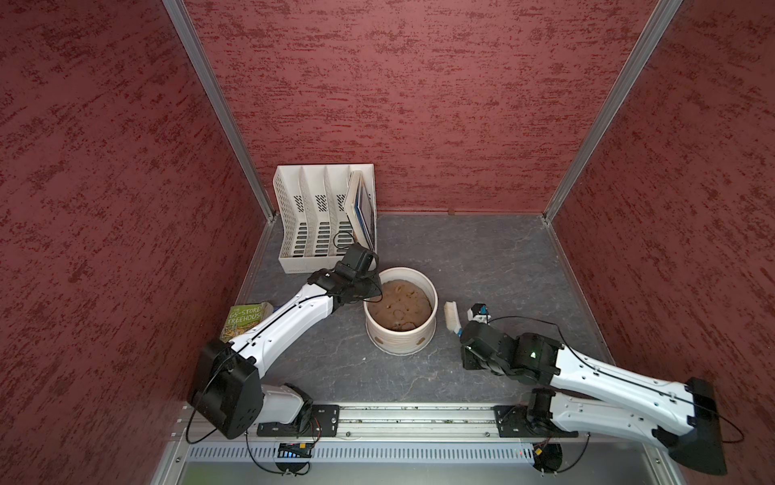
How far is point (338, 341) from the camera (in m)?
0.890
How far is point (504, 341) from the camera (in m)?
0.571
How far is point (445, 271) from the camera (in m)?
1.057
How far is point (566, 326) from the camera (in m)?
0.930
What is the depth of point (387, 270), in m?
0.856
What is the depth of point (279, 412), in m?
0.578
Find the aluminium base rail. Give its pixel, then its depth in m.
(358, 423), 0.766 m
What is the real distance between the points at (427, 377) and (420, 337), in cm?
13.6
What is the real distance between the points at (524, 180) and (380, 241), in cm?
61.1
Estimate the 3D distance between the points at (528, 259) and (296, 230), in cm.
90.5
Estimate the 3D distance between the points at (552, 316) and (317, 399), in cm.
76.1
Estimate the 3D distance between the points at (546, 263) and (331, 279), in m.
0.844
